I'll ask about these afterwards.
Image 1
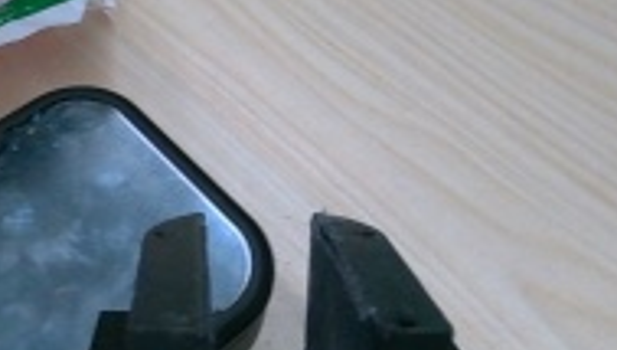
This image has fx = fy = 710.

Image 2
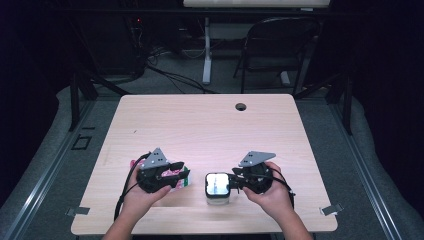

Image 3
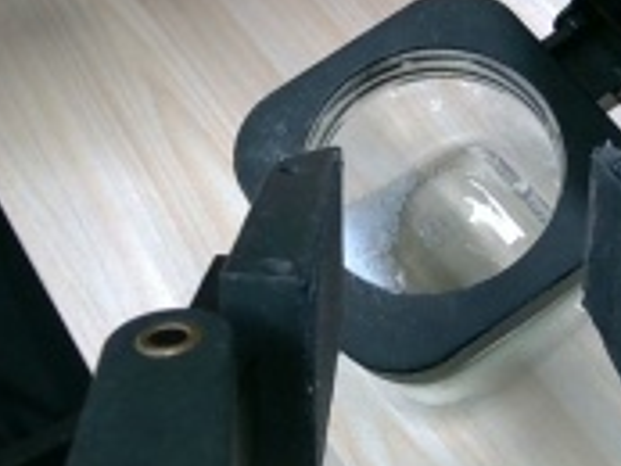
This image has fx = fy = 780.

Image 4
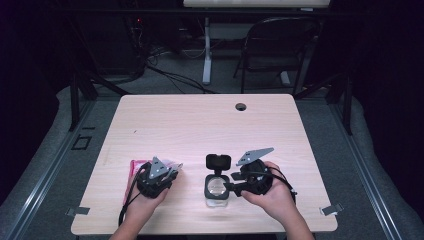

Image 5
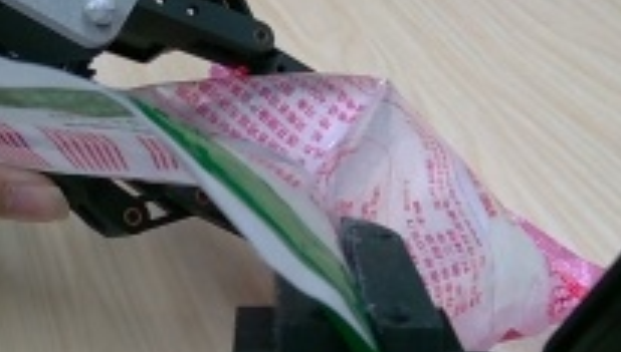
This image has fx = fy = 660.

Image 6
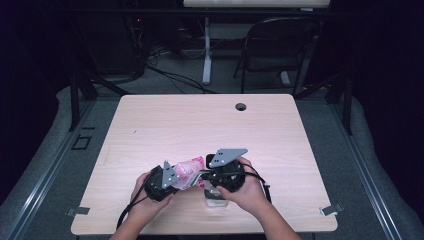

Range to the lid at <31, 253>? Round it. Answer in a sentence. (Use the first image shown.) The depth is 14 cm.
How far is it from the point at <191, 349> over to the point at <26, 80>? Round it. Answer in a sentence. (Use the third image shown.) I get 27 cm.
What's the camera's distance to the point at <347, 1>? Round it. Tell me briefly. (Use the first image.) Estimated at 32 cm.
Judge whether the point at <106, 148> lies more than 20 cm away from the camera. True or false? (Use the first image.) false
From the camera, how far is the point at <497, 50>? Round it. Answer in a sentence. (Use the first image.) The camera is 31 cm from the point at <497, 50>.
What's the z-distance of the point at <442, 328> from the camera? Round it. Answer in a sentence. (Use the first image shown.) Its depth is about 8 cm.
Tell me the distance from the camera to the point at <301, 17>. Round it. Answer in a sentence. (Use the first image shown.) It's roughly 31 cm from the lens.
